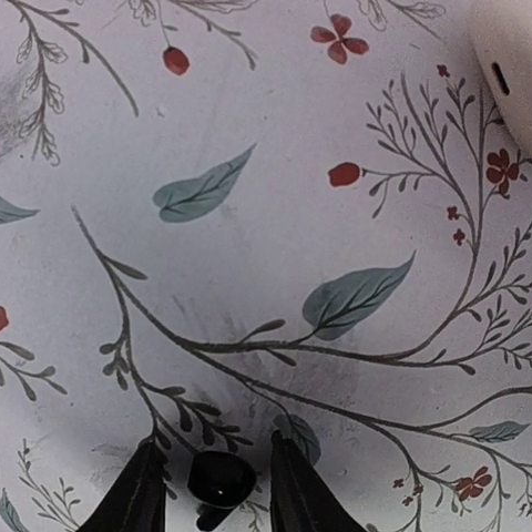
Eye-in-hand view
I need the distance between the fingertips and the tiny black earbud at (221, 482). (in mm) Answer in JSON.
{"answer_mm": 7}

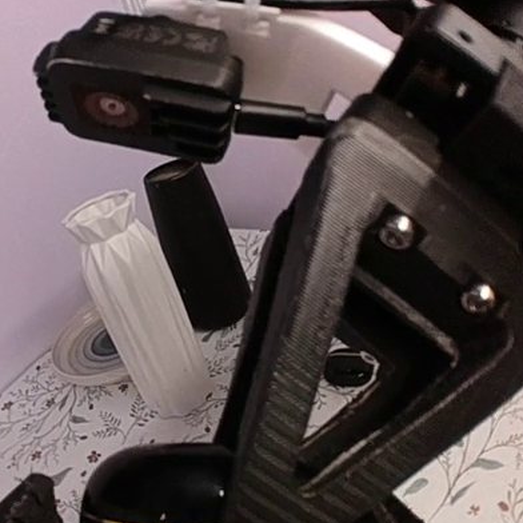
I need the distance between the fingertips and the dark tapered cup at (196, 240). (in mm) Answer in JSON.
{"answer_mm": 448}

